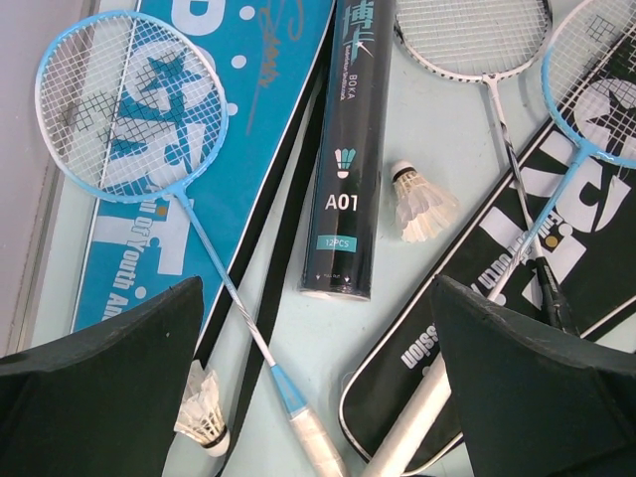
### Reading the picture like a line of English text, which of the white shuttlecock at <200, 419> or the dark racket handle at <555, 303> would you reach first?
the white shuttlecock

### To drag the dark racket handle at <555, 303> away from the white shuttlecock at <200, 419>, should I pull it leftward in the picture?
no

